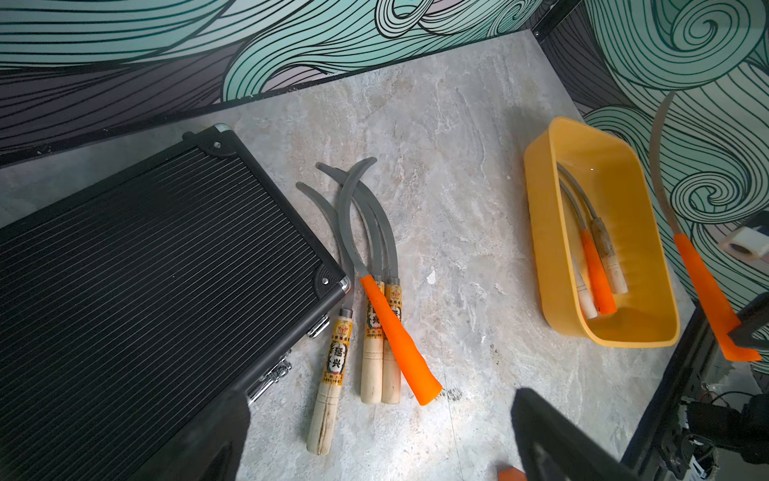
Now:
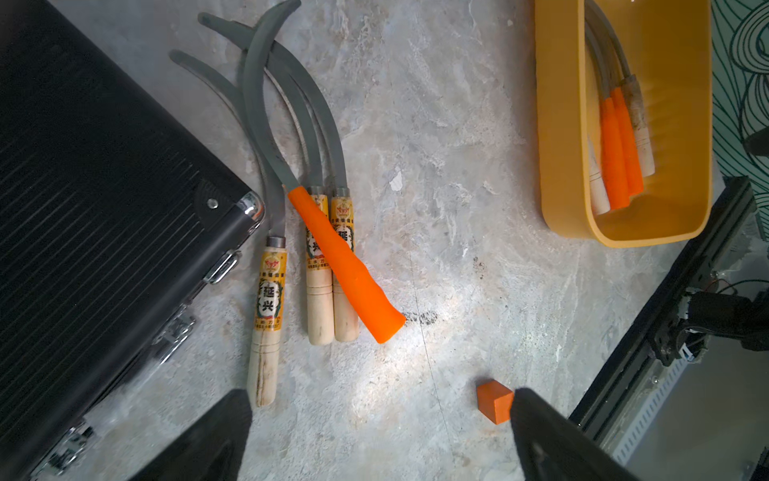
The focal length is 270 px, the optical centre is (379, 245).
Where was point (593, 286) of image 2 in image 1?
[595, 384]
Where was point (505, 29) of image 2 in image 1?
[505, 181]
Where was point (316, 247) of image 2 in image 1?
[376, 320]
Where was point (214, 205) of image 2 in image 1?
[325, 281]
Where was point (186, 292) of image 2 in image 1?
[296, 341]
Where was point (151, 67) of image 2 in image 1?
[285, 191]
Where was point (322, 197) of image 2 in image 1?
[382, 283]
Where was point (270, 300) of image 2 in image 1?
[339, 358]
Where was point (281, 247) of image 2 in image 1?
[350, 317]
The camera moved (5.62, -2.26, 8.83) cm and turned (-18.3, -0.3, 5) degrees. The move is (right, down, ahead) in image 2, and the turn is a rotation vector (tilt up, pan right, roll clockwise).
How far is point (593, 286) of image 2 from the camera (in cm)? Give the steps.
In image 1: (595, 384)
Lens distortion: small, but non-square pixels can throw off triangulation
Depth ~ 39.8 cm
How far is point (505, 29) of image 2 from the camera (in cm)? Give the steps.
In image 1: (505, 181)
Lens distortion: small, but non-square pixels can throw off triangulation
Depth ~ 33.2 cm
